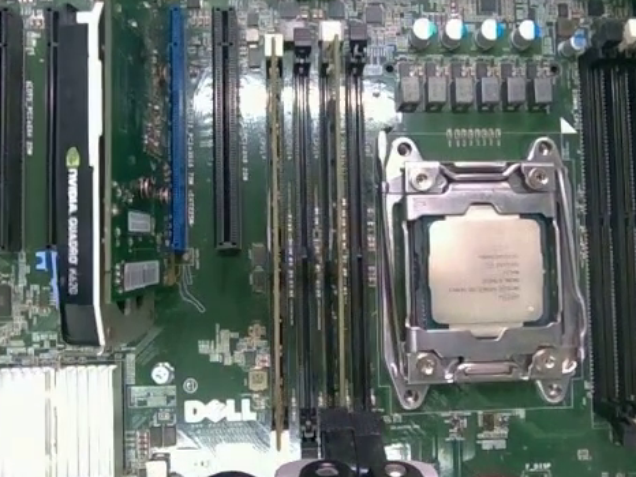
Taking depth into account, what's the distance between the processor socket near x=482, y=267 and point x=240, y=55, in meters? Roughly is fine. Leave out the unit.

0.12

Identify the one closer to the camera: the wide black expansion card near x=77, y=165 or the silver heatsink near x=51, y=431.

wide black expansion card

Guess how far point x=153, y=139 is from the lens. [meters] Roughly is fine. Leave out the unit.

0.17

